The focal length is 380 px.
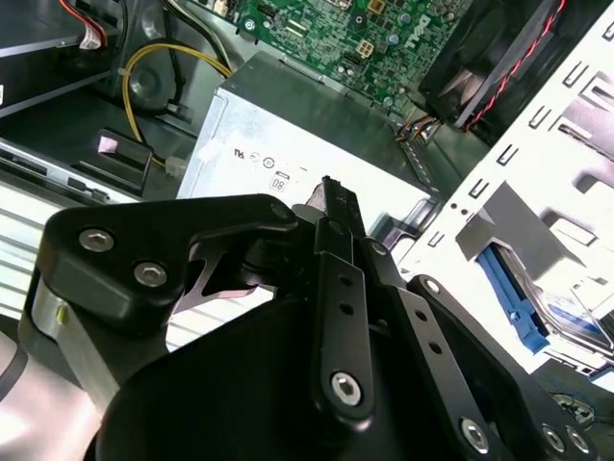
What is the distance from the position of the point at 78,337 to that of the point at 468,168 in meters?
0.221

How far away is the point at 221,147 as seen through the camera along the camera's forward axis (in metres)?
0.211

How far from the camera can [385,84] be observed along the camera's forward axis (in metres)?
0.321

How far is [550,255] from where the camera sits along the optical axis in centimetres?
26.8

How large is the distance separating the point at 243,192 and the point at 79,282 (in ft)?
0.523

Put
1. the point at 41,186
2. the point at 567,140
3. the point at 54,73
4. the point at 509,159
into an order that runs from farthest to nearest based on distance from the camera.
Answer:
1. the point at 567,140
2. the point at 54,73
3. the point at 41,186
4. the point at 509,159

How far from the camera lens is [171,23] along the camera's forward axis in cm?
31.0

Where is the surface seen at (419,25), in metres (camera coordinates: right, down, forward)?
(0.089, -0.162, 0.297)

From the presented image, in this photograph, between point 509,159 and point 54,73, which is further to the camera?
point 54,73

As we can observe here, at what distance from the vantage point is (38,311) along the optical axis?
0.253 feet

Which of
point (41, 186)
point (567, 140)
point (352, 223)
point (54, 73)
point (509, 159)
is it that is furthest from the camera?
point (567, 140)

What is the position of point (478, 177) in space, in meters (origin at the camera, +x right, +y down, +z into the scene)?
(0.091, -0.028, 0.201)

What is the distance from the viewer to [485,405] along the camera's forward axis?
8.8 centimetres

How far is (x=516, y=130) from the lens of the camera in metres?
0.186

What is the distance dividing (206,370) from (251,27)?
0.999ft

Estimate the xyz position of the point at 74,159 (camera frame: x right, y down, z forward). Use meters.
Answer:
(-0.134, -0.041, 0.218)

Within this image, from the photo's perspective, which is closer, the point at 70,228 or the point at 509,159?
the point at 70,228

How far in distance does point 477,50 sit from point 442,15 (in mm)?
98

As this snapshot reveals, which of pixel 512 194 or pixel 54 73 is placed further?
pixel 512 194

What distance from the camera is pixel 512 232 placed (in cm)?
32.0

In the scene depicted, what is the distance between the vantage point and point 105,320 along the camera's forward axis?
7.1 centimetres

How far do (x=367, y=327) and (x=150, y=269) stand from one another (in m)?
0.045
